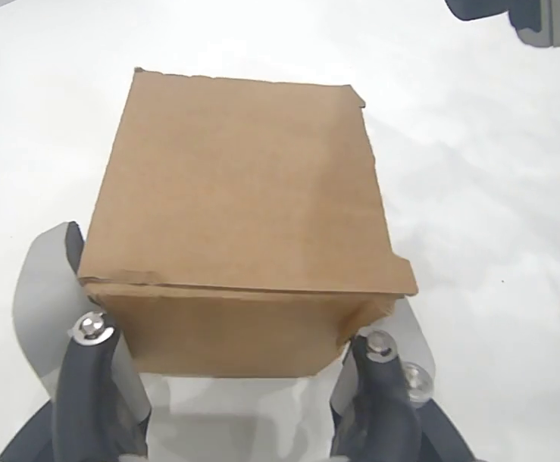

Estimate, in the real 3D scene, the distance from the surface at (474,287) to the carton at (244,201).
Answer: 16.1 centimeters
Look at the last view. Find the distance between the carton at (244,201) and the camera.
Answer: 9.9 centimeters
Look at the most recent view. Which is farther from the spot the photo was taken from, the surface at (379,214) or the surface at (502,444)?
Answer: the surface at (502,444)
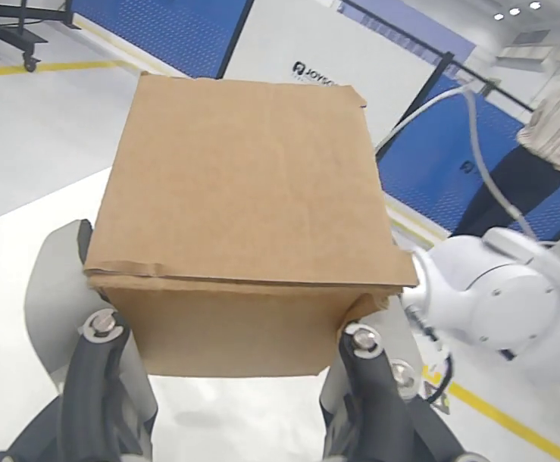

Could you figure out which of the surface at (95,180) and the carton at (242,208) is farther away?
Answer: the surface at (95,180)
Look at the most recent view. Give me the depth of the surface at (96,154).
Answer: 176.7 centimeters
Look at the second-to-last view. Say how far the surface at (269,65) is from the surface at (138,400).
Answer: 25.9 centimeters
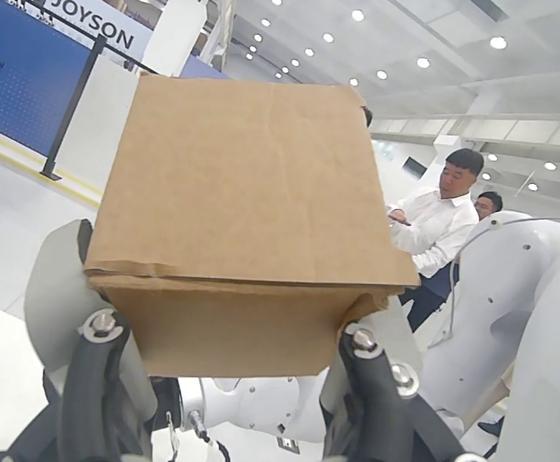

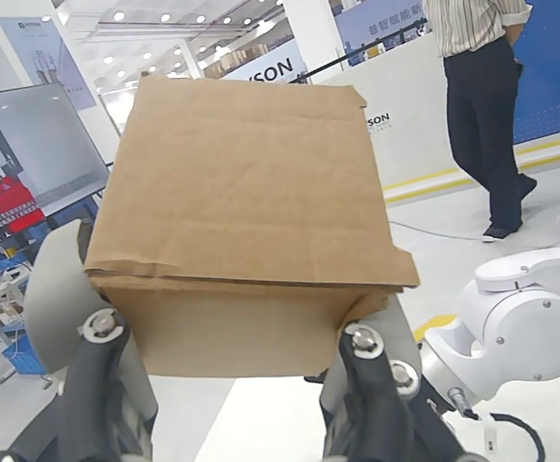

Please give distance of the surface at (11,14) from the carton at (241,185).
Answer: 386.2 centimeters
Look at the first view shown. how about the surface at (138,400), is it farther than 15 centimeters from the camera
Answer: no
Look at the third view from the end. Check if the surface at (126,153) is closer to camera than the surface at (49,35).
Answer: yes
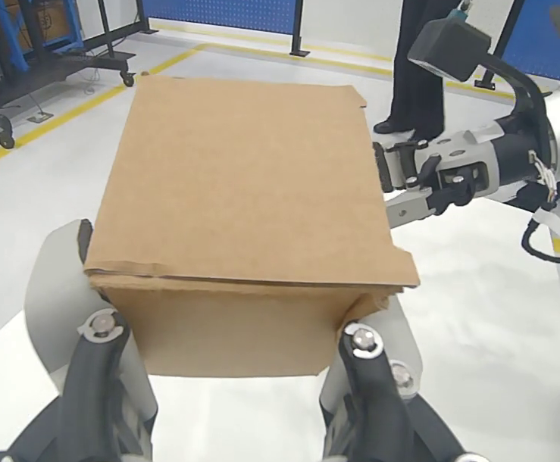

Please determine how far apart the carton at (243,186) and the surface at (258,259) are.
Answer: 2.3 centimeters
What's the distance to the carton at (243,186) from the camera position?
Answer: 10.1 centimeters
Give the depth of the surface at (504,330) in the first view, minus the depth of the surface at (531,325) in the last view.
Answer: -26.9 centimeters
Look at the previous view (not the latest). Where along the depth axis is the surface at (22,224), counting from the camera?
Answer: 198.0 centimeters
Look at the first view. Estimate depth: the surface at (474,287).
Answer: 20.5 centimeters
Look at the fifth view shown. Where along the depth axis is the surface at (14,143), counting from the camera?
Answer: 172.7 centimeters
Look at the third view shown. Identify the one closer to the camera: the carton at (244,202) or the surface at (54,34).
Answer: the carton at (244,202)
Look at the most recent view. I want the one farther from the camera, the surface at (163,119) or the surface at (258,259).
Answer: the surface at (163,119)
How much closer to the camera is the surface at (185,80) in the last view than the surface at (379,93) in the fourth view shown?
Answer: 268.6 centimeters
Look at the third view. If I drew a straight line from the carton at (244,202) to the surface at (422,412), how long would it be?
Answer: 6.6 centimeters
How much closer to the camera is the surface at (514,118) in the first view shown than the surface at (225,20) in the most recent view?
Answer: 282.3 centimeters
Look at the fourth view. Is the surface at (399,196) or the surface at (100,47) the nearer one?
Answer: the surface at (399,196)
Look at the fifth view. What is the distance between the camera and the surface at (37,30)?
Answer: 214.5 centimeters
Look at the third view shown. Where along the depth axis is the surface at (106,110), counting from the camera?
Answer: 279.2 centimeters
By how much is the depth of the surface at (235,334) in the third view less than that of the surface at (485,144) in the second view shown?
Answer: 278.1 centimeters
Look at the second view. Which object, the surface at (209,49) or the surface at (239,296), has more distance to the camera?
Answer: the surface at (209,49)
